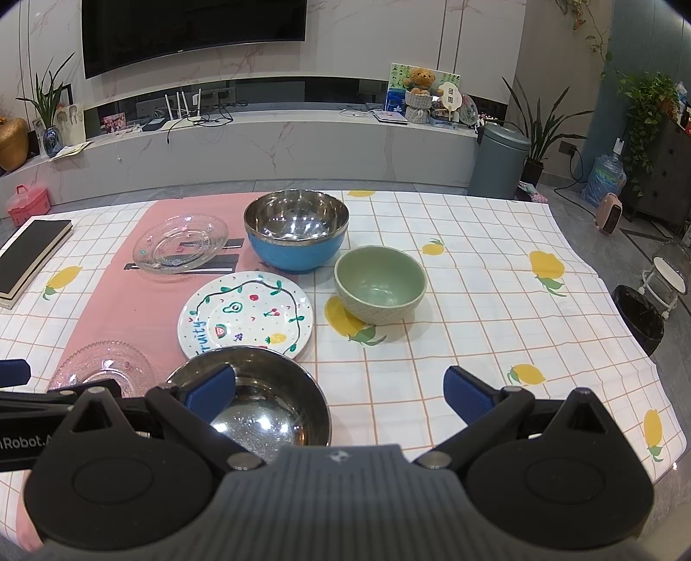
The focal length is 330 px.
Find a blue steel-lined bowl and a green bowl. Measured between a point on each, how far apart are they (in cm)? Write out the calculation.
Blue steel-lined bowl: pixel (296, 228), depth ≈ 41.6 cm
Green bowl: pixel (380, 283), depth ≈ 38.0 cm
Difference in the image plane ≈ 12.7 cm
Depth difference = 41.6 - 38.0 = 3.6 cm
Total distance = √(difference in the image plane² + depth difference²) = √(12.7² + 3.6²) = 13.2 cm
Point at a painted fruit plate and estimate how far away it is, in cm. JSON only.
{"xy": [253, 308], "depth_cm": 35.6}
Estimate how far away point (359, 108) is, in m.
1.578
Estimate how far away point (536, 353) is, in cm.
33.7
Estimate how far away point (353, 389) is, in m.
0.298
